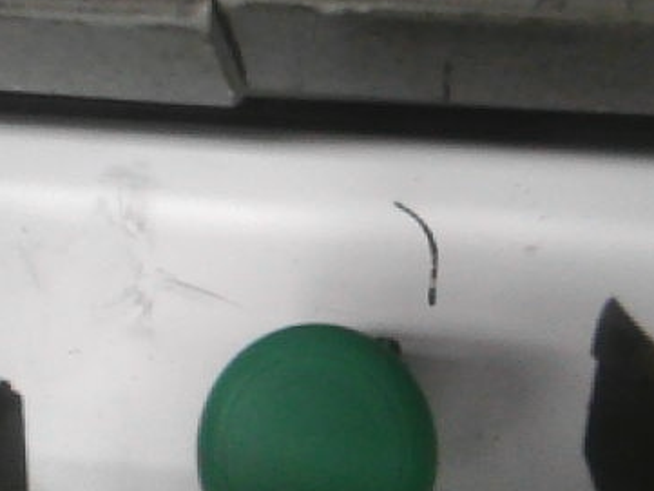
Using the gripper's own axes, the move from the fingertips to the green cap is 0.3 cm to the right, 1.9 cm down and 2.0 cm forward.
